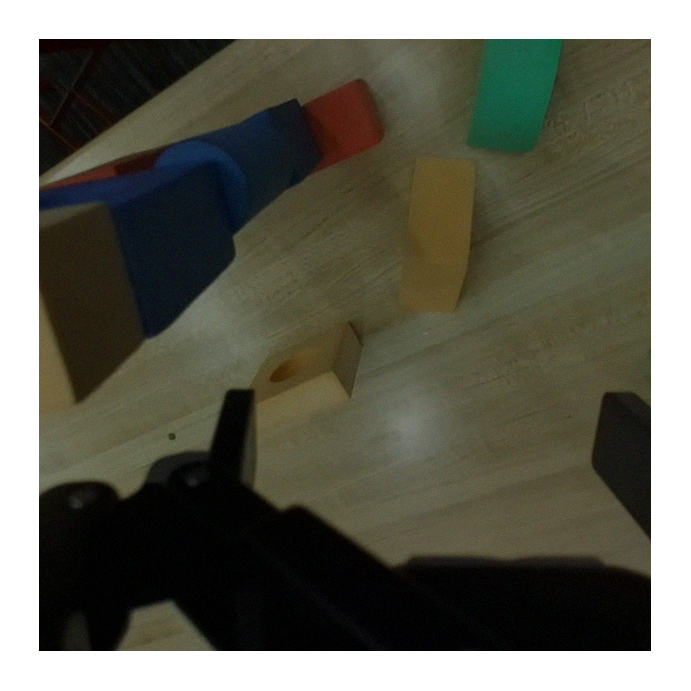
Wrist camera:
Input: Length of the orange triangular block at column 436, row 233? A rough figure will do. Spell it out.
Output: ten centimetres
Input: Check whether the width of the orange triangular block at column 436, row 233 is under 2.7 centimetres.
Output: nope
